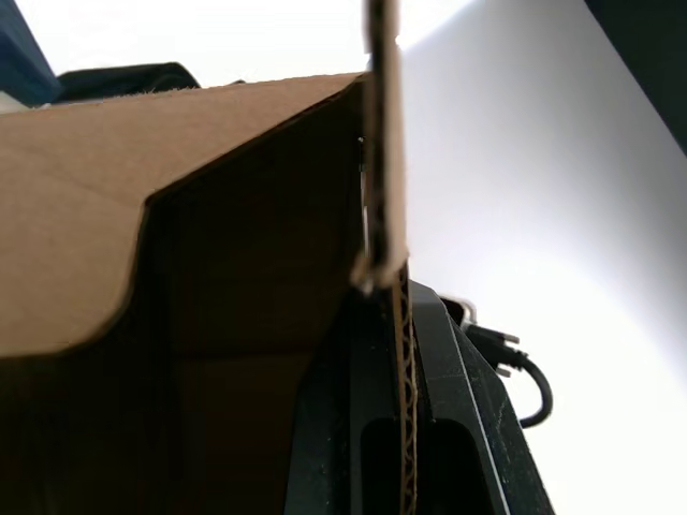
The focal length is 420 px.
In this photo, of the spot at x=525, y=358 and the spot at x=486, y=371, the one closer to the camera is the spot at x=486, y=371.
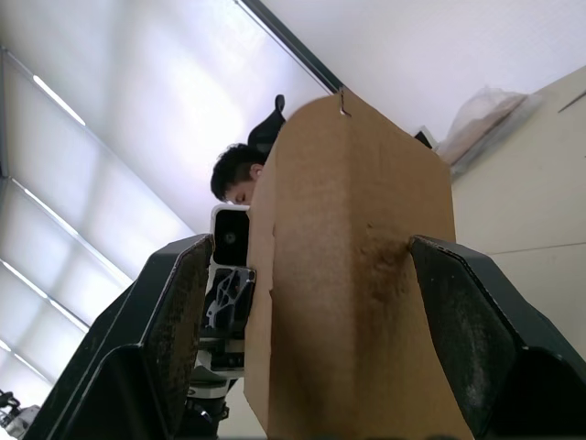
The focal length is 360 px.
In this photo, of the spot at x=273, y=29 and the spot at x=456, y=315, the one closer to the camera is the spot at x=456, y=315.
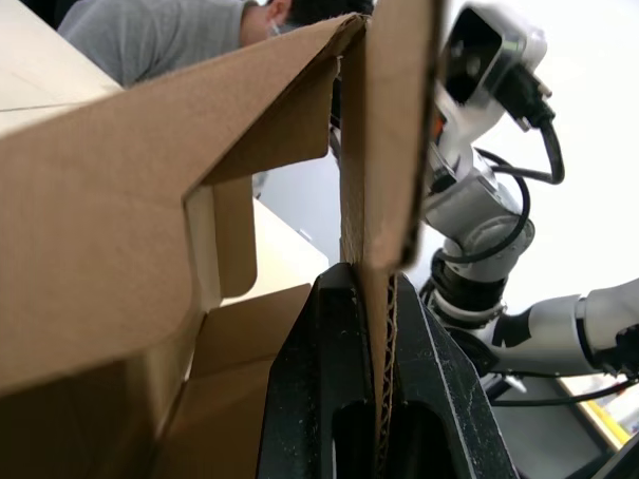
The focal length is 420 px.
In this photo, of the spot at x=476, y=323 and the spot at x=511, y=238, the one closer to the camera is the spot at x=511, y=238.
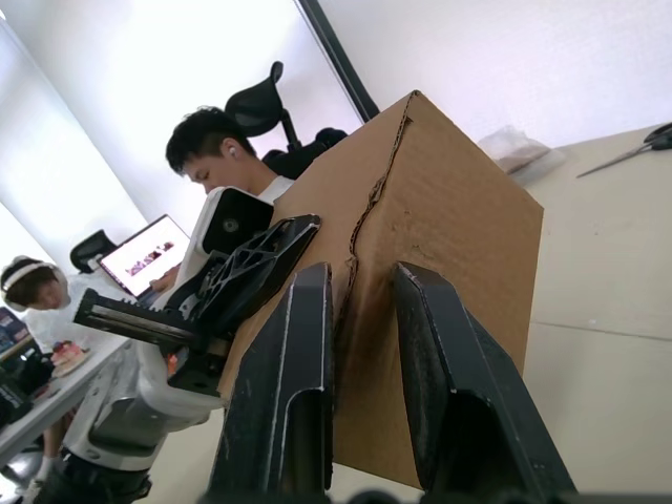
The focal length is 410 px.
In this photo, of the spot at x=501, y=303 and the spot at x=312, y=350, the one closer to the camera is the spot at x=312, y=350.
